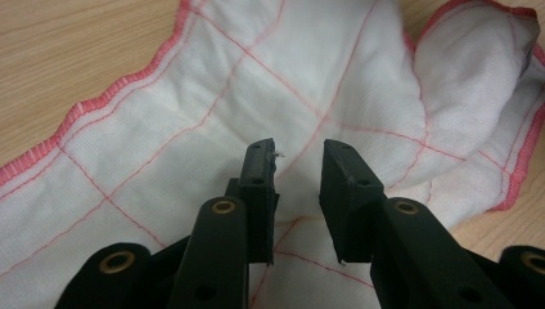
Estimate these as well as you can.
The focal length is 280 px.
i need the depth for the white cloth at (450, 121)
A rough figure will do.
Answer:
14 cm.
